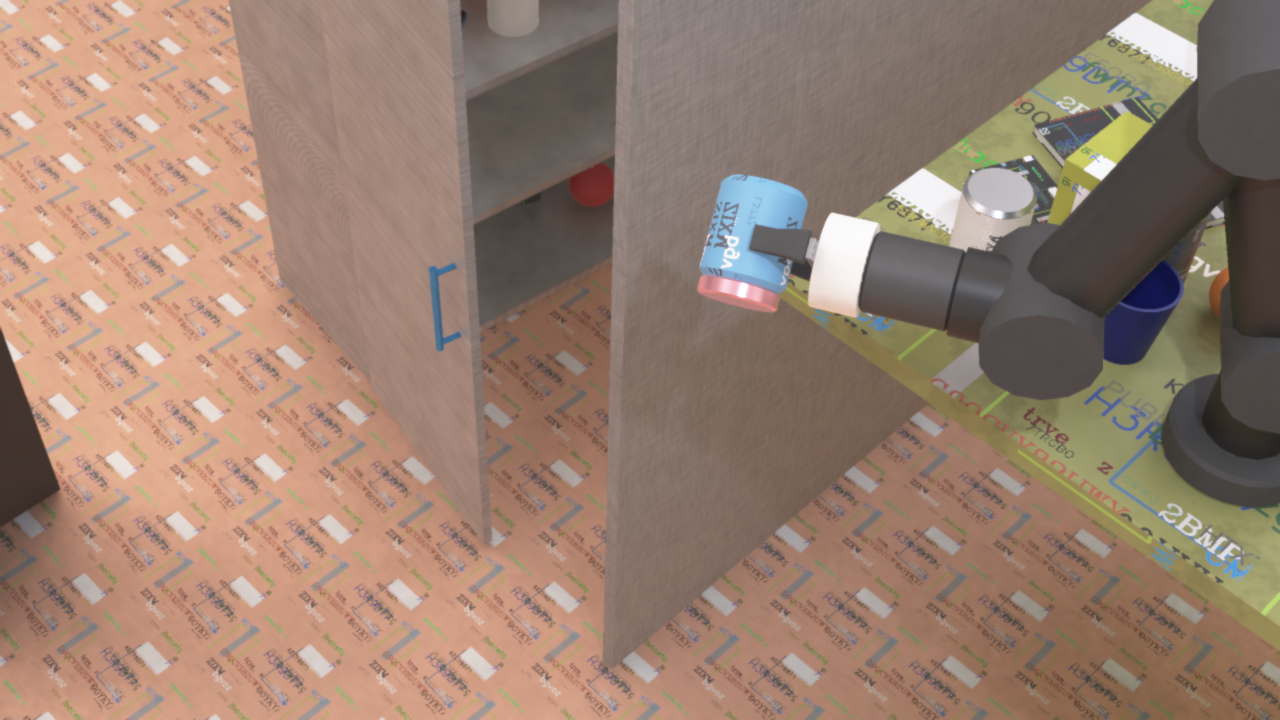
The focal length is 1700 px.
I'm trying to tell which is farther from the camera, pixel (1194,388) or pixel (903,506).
pixel (903,506)
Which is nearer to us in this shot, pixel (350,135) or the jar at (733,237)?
jar at (733,237)
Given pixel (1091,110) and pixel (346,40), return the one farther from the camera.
pixel (346,40)
